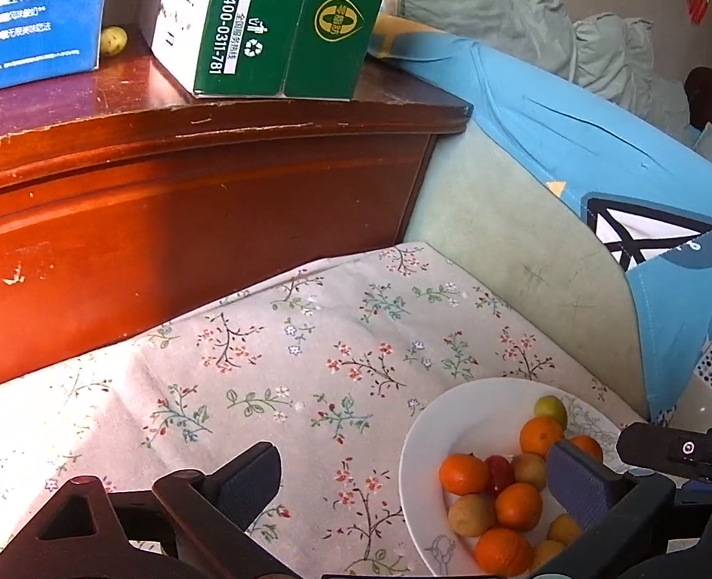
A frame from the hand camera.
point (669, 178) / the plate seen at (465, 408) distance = 241mm
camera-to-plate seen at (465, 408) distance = 324mm
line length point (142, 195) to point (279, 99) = 107mm
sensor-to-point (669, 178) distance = 303mm
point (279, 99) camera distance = 288mm
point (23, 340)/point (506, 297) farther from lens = point (506, 297)
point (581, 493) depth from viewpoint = 105mm
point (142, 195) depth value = 283mm
